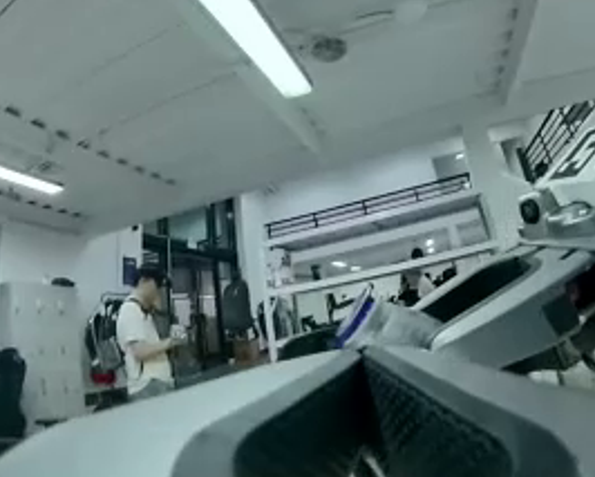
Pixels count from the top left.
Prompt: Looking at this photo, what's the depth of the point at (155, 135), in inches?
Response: ~121.0 inches.

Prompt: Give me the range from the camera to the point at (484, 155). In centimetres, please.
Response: ~279.3 centimetres.

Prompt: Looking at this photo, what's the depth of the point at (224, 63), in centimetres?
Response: ~226.2 centimetres.

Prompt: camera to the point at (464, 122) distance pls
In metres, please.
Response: ~2.962 metres.

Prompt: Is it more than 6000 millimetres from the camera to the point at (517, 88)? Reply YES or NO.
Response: NO.

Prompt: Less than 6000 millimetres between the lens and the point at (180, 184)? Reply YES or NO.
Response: YES.

